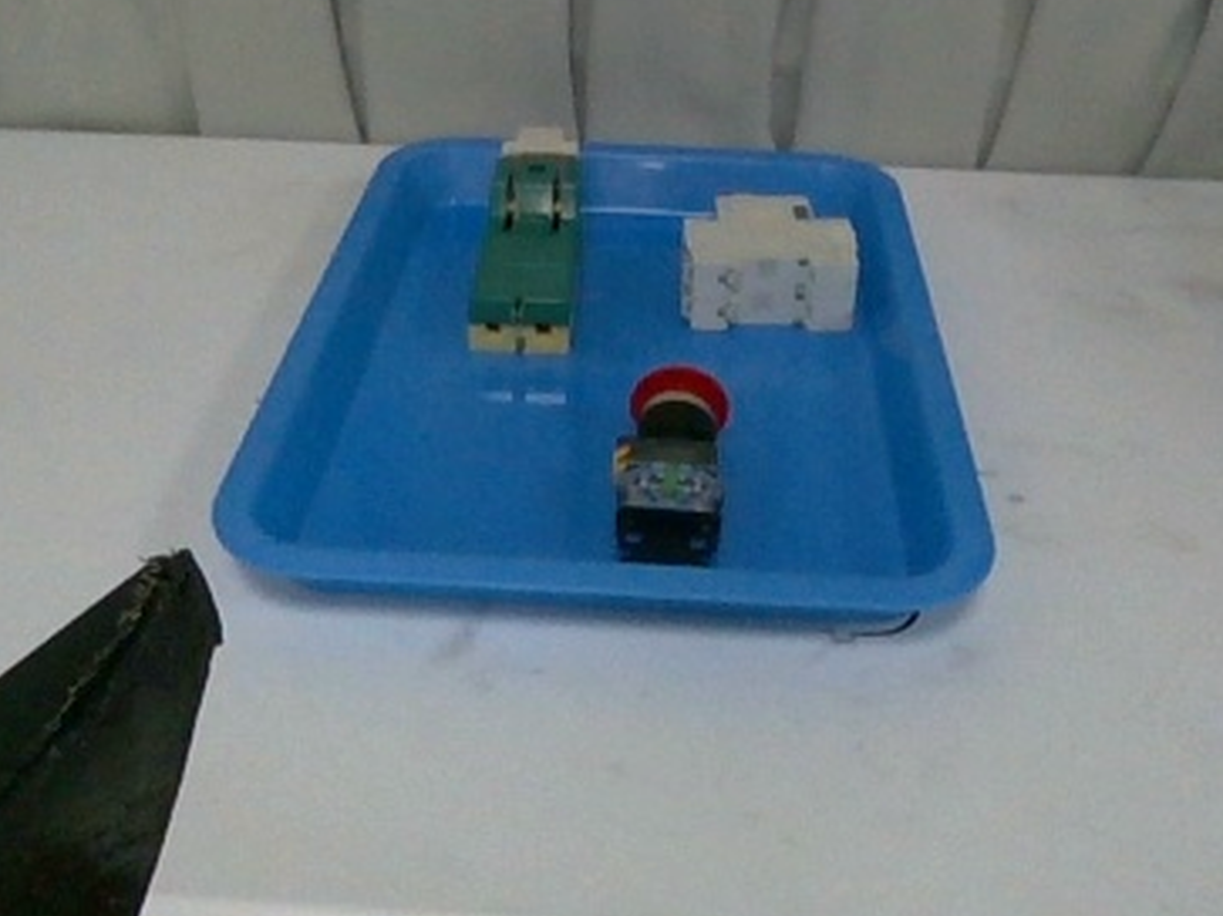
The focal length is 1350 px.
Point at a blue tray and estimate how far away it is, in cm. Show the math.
Position in the image: (412, 463)
Edges: (289, 352), (954, 399)
Apparent size = √((954 - 289)² + (399 - 352)²) = 667 px
Real size ≈ 26.1 cm
Depth = focal length · real size / apparent size = 1350 · 26.1 / 667 = 52.8 cm
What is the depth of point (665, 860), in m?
0.38
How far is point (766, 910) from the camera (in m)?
0.37
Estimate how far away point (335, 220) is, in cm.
69.6
